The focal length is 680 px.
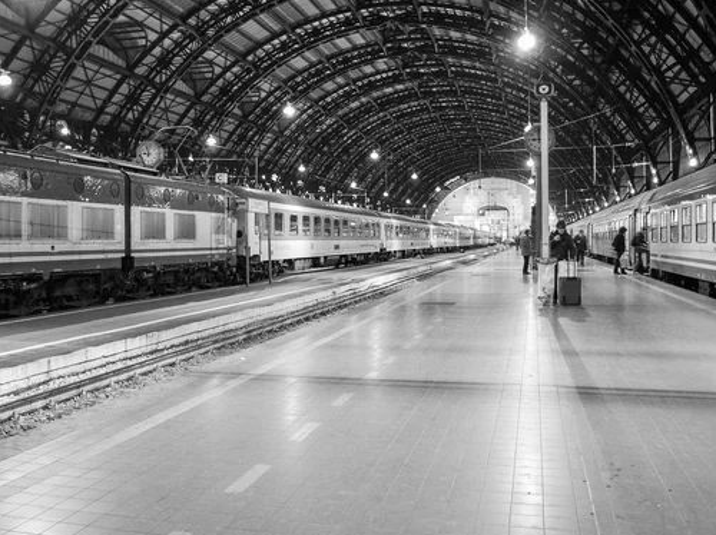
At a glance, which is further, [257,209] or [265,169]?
[265,169]

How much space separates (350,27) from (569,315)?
31.7m

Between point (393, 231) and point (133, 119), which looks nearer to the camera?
point (133, 119)

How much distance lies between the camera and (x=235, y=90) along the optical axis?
45.8 m

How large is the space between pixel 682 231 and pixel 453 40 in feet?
96.3

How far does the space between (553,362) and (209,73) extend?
40793 mm

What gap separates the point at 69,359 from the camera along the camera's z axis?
335 inches

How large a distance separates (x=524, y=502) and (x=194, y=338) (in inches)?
317

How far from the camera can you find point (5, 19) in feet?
96.4

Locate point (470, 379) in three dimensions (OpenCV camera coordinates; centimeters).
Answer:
(135, 135, 816)

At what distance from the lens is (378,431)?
6.07 metres

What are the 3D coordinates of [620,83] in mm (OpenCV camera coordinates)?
(14718, -10315, 37982)

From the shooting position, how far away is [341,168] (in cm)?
7523

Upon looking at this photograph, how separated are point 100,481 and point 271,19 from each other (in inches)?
1577

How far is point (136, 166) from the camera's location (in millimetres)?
18846

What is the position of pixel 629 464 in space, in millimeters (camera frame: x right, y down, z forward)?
(2042, 1482, 5139)

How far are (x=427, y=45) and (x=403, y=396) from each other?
4339 cm

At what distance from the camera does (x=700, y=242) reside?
60.9ft

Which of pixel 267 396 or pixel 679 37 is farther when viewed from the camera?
pixel 679 37

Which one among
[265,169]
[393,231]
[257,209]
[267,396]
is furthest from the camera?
[265,169]

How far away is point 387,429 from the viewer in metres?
6.11

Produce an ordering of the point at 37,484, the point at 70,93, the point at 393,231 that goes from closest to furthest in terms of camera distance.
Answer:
1. the point at 37,484
2. the point at 70,93
3. the point at 393,231

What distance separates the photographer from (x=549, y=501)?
4444 mm
